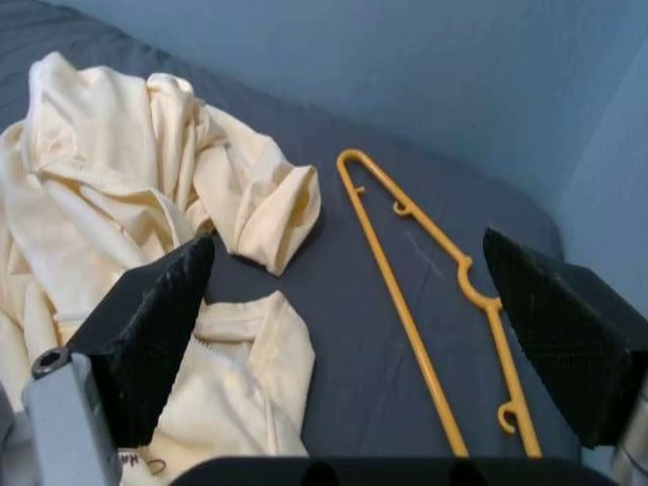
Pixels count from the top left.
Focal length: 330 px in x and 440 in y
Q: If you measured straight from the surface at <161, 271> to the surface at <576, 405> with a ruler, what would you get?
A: Around 11.2cm.
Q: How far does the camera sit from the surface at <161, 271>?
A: Looks like 9.3cm.
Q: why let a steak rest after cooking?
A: Resting helps the meat keep more of its juices when you cut it.
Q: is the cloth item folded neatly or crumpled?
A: It's crumpled in a loose heap.
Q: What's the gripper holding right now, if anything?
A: It isn't holding anything; the fingers are apart with nothing gripped between them.
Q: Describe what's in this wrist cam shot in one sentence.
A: A cream-colored garment lies crumpled next to a yellow-orange plastic hanger on a dark bed-like surface, with black gripper fingers in the foreground.
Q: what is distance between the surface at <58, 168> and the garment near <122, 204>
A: Best guess: 7.6cm.
